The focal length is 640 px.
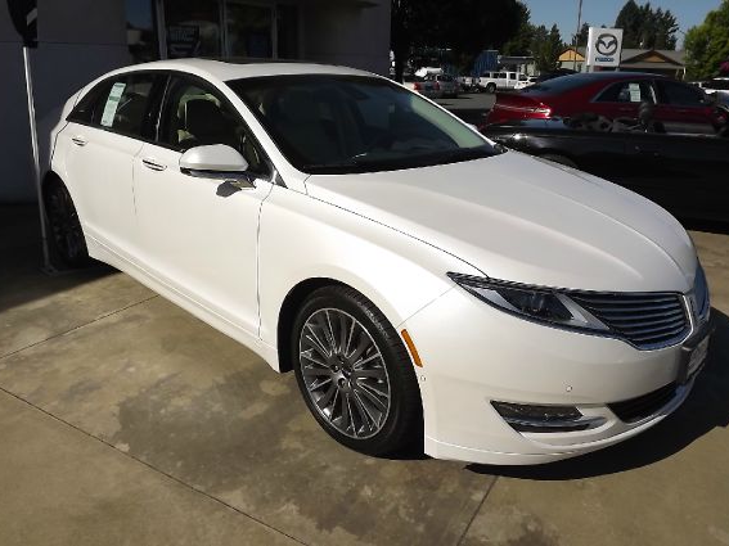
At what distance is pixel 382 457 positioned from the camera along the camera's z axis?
2.65m

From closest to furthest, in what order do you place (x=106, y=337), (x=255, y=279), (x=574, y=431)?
(x=574, y=431) < (x=255, y=279) < (x=106, y=337)

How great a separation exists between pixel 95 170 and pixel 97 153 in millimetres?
102

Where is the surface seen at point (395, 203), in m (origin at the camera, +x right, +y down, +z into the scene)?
(0.12, -0.28, 2.54)

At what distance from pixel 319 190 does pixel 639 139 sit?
4.62 meters

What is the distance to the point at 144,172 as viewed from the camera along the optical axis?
3496 mm

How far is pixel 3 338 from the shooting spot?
371cm

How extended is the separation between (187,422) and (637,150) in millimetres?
5045

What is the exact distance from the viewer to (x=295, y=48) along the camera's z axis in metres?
10.9

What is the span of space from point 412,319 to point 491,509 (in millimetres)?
812

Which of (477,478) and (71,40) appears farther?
(71,40)

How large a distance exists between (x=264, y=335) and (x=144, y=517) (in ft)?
2.93

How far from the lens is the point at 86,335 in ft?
12.3

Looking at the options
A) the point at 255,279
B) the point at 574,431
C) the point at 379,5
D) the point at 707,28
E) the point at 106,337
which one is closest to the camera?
the point at 574,431

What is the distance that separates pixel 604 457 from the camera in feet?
8.77

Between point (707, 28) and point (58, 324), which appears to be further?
point (707, 28)

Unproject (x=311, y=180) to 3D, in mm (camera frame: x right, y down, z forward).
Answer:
(-223, -392, 2708)

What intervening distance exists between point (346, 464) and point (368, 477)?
0.12 meters

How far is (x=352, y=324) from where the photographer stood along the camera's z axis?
2474 millimetres

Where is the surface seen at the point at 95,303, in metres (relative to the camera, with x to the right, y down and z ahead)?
(-1.76, 0.20, 4.21)

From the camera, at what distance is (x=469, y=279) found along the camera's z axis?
7.14 ft

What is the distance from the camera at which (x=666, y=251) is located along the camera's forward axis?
2613 mm

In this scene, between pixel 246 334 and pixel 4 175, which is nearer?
pixel 246 334
